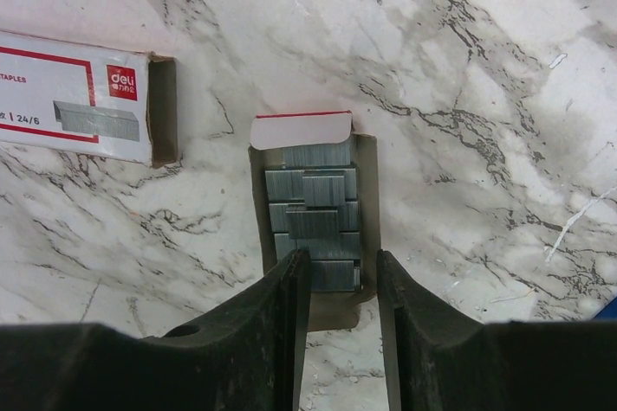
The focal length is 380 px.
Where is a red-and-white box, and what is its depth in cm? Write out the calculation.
Location: (81, 99)
Edge pixels: (73, 151), (88, 45)
Size in pixels = sqrt((88 - 73)^2 + (151 - 45)^2) = 107 px
True size: about 3.6 cm
Distance = focal length * true size / size in pixels = 380 * 3.6 / 107 = 12.8 cm
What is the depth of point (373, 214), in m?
0.15
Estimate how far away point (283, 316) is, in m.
0.10
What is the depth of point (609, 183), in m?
0.15
